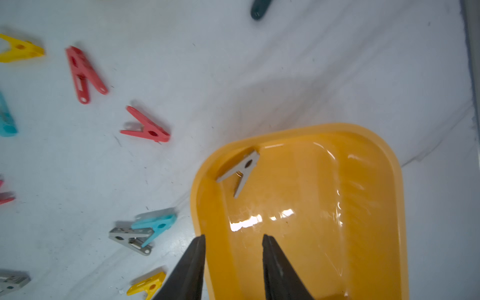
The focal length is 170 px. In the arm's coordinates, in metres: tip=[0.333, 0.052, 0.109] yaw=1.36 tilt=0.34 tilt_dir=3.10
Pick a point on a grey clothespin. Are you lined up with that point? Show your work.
Grey clothespin: pixel (244, 168)
Where the gripper would land: (240, 187)
Error right in the image: about 0.003 m
Error up in the image: about 0.022 m
Image right, in the arm's axes = (cos(yaw), sin(yaw)) = (cos(1.36), sin(1.36)) = (0.209, 0.978)
Image up, in the arm's axes = (-sin(yaw), cos(yaw)) = (-0.978, 0.209)
Move = error right * image right + error up * image up = 0.003 * (0.209, 0.978) + 0.022 * (-0.978, 0.209) = (-0.021, 0.008) m
New position = tip + move = (0.333, 0.052) + (-0.021, 0.008) = (0.312, 0.060) m
Distance to move = sqrt((-0.021)^2 + 0.008^2) = 0.022 m
Lined up (within 0.02 m)? 0.022 >= 0.02, so no
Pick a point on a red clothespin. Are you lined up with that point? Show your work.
Red clothespin: pixel (82, 70)
Where the gripper would land: (240, 187)
Error right in the image: about -0.173 m
Error up in the image: about 0.119 m
Image right, in the arm's axes = (cos(yaw), sin(yaw)) = (cos(1.36), sin(1.36)) = (0.209, 0.978)
Image up, in the arm's axes = (-sin(yaw), cos(yaw)) = (-0.978, 0.209)
Move = error right * image right + error up * image up = -0.173 * (0.209, 0.978) + 0.119 * (-0.978, 0.209) = (-0.153, -0.144) m
New position = tip + move = (0.333, 0.052) + (-0.153, -0.144) = (0.180, -0.092) m
Distance to move = sqrt((-0.153)^2 + (-0.144)^2) = 0.210 m
Lined up (within 0.02 m)? 0.210 >= 0.02, so no
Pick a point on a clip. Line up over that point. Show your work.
Clip: pixel (150, 284)
Where the gripper would land: (240, 187)
Error right in the image: about -0.114 m
Error up in the image: about -0.125 m
Image right, in the arm's axes = (cos(yaw), sin(yaw)) = (cos(1.36), sin(1.36)) = (0.209, 0.978)
Image up, in the arm's axes = (-sin(yaw), cos(yaw)) = (-0.978, 0.209)
Move = error right * image right + error up * image up = -0.114 * (0.209, 0.978) + (-0.125) * (-0.978, 0.209) = (0.098, -0.138) m
New position = tip + move = (0.333, 0.052) + (0.098, -0.138) = (0.431, -0.086) m
Distance to move = sqrt(0.098^2 + (-0.138)^2) = 0.169 m
Already lined up (within 0.02 m)? 0.169 >= 0.02, so no
